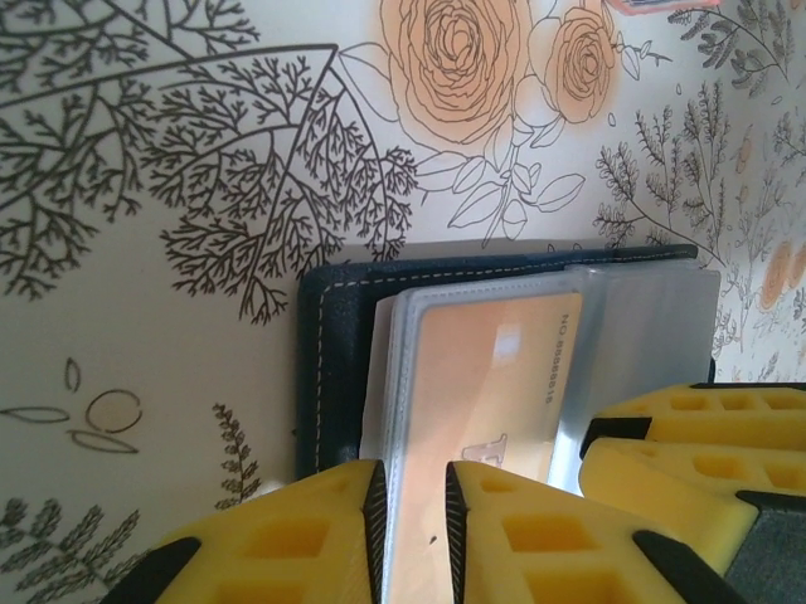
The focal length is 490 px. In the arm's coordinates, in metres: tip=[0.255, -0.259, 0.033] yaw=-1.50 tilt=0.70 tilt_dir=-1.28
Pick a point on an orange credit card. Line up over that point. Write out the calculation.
Orange credit card: pixel (491, 378)
Going straight down, the gripper lands at: (388, 460)
Error right in the image ~ 0.029 m
Error up in the image ~ 0.010 m
Image right, in the arm's axes = (cos(yaw), sin(yaw)) = (cos(-1.50), sin(-1.50)) = (0.071, -0.997)
Image up, in the arm's axes = (-sin(yaw), cos(yaw)) = (0.997, 0.071)
Move = error right * image right + error up * image up = 0.029 * (0.071, -0.997) + 0.010 * (0.997, 0.071) = (0.012, -0.028) m
Goal = tip + move = (0.255, -0.259) + (0.012, -0.028) = (0.267, -0.287) m
Length of the move = sqrt(0.012**2 + (-0.028)**2) = 0.030 m
Lined up before moving (within 0.02 m)? 0.030 >= 0.02, so no
